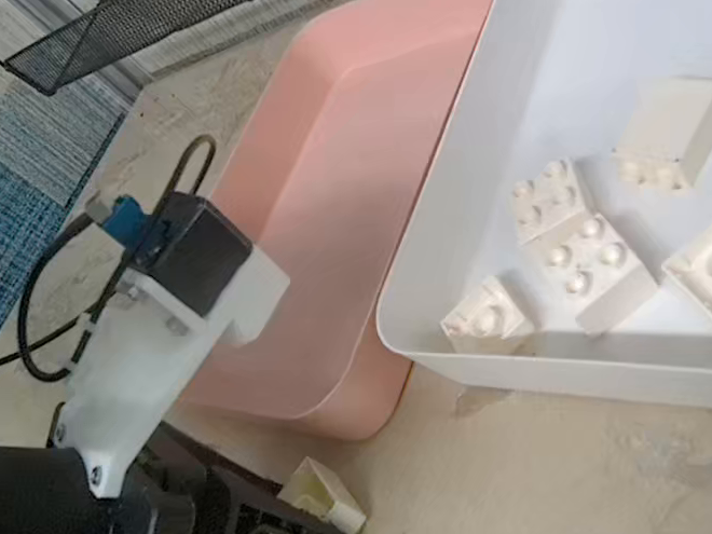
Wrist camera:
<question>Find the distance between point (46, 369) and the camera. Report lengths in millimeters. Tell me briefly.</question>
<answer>The range from the camera to point (46, 369) is 605mm.</answer>
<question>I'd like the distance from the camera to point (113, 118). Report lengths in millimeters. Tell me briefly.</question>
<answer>From the viewpoint of this photo, point (113, 118) is 893mm away.</answer>
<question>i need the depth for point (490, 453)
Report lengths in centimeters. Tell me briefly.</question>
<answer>The estimated depth of point (490, 453) from the camera is 28.4cm.</answer>
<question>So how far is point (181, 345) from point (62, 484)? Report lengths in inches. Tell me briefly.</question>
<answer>As the crow flies, point (181, 345) to point (62, 484) is 2.1in.</answer>
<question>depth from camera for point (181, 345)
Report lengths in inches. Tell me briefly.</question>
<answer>The estimated depth of point (181, 345) from the camera is 9.6in.</answer>
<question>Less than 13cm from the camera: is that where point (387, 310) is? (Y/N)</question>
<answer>N</answer>
